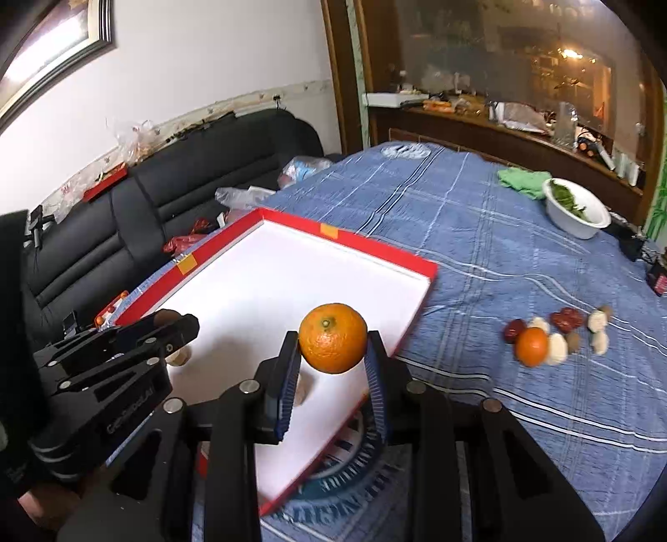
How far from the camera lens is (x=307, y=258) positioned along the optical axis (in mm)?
303

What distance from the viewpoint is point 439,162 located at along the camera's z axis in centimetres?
51.0

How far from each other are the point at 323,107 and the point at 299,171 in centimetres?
77.9

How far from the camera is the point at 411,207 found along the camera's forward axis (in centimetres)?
37.9

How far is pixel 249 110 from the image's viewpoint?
44.23 inches

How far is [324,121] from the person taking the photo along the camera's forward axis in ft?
4.647

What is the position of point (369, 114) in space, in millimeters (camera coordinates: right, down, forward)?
(189, -786, 1076)

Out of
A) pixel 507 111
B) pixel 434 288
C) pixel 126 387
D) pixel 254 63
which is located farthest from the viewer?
pixel 254 63

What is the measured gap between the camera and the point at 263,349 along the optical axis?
216mm

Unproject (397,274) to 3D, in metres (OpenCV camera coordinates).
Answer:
(0.071, 0.000, 0.268)

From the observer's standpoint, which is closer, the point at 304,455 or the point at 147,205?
the point at 304,455

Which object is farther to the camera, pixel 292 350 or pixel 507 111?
pixel 507 111

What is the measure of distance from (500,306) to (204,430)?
0.263 meters

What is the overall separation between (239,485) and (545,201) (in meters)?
0.598

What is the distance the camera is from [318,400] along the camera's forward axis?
0.179m

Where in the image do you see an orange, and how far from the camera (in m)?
(334, 337), 0.104 m

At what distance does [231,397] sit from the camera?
0.068m

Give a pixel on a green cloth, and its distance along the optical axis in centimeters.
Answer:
(523,179), 41.0 centimeters

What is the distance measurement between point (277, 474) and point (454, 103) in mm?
1120
